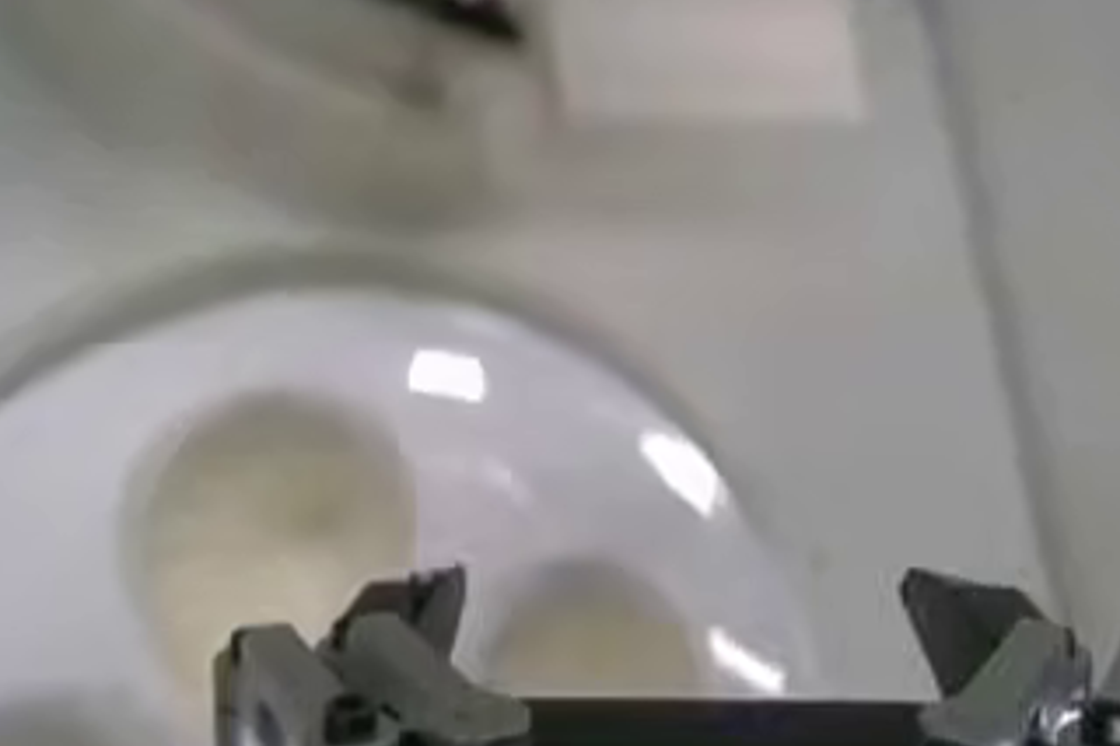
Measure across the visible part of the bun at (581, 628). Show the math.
Real span ≈ 6.3 cm
Edges: (502, 628), (684, 628)
Span in pixels = 684 − 502 = 182 px
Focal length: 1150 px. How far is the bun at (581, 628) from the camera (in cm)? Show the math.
Distance = focal length × real span ÷ span in pixels = 1150 × 6.3 ÷ 182 = 39.8 cm
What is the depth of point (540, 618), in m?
0.370
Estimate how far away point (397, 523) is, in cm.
35.6
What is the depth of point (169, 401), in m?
0.331
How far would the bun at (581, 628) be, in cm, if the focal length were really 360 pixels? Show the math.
Distance = focal length × real span ÷ span in pixels = 360 × 6.3 ÷ 182 = 12.5 cm
